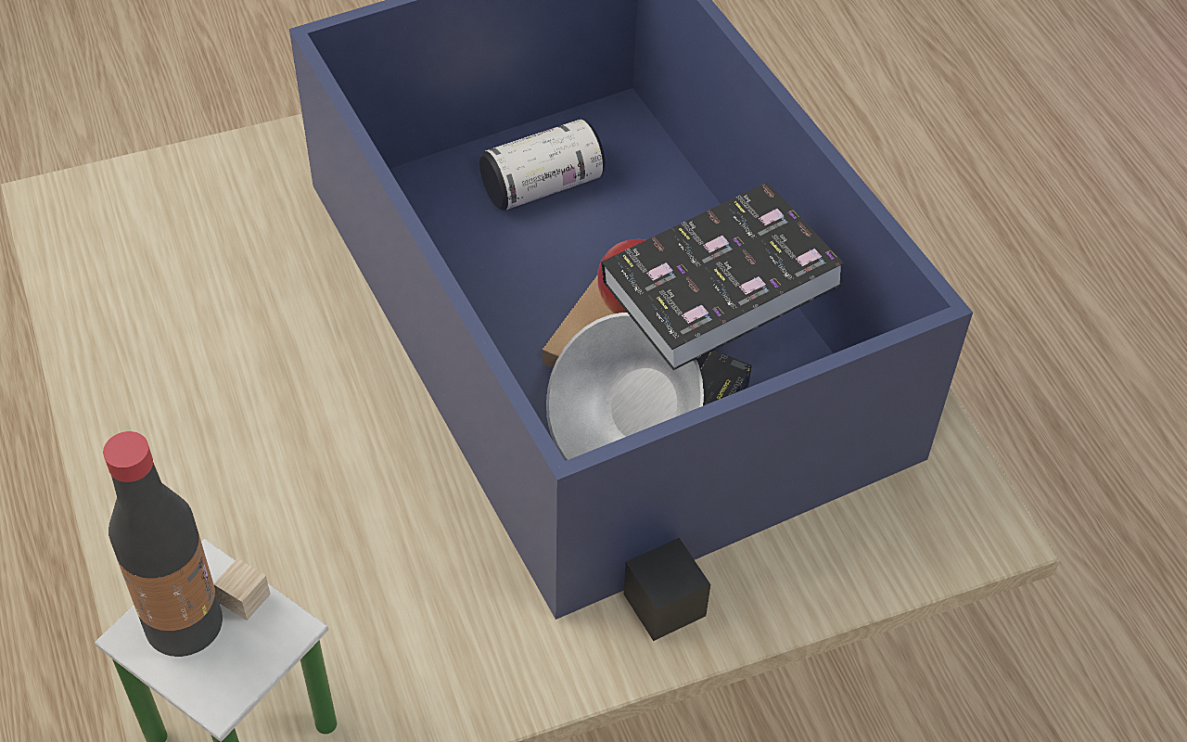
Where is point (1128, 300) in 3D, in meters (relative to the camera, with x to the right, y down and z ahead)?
(0.820, -0.109, 2.586)

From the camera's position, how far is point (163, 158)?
1.858 m

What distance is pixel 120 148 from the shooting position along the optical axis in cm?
273.8

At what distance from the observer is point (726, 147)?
1765mm

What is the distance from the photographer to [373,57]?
1724 mm

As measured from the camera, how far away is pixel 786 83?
9.426ft

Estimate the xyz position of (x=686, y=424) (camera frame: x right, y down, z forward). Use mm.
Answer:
(76, 43, 1375)

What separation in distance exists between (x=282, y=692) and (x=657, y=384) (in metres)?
0.440

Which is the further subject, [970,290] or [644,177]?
[970,290]

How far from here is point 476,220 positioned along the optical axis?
180.7 cm

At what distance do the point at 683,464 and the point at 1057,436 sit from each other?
46.01 inches

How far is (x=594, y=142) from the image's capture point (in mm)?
1799

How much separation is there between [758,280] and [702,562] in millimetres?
264

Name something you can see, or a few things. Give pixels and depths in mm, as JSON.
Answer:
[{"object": "bowl", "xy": [614, 387], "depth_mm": 1601}, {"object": "cube", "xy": [242, 589], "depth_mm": 1299}]

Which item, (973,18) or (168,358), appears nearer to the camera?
(168,358)

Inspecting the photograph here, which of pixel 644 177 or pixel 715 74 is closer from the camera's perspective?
pixel 715 74

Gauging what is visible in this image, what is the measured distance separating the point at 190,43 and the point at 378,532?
1.595 meters

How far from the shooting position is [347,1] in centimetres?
297.8
